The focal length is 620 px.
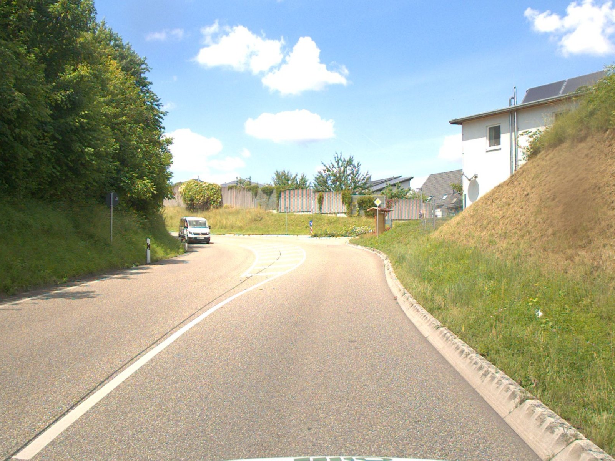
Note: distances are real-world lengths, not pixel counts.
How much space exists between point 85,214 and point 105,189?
3670 millimetres

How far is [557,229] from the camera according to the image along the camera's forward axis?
1251 cm

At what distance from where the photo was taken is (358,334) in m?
9.11

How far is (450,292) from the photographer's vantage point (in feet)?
36.8

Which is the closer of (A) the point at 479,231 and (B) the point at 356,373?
(B) the point at 356,373

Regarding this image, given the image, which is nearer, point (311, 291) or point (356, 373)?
point (356, 373)

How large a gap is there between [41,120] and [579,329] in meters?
20.3

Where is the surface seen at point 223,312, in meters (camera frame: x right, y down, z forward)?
(-1.52, 1.41, 11.19)

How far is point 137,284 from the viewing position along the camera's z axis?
53.3ft

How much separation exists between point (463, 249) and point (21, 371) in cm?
1294

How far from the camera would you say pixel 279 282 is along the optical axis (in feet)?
57.7

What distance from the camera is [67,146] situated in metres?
23.9

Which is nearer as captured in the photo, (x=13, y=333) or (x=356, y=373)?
(x=356, y=373)

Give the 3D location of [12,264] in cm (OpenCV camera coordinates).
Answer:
(-750, 81, 1582)

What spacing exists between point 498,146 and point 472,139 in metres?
1.71

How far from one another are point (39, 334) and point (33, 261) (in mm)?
9507

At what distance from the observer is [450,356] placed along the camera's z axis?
24.8ft

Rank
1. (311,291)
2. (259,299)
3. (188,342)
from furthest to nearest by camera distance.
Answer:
(311,291) > (259,299) > (188,342)

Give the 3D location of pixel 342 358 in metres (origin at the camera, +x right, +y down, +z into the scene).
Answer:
(0.42, 1.46, 7.44)

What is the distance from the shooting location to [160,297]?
43.8 ft

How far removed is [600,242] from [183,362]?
687 centimetres

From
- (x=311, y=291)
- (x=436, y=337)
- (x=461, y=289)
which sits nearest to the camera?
(x=436, y=337)

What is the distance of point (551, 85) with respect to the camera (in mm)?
31122
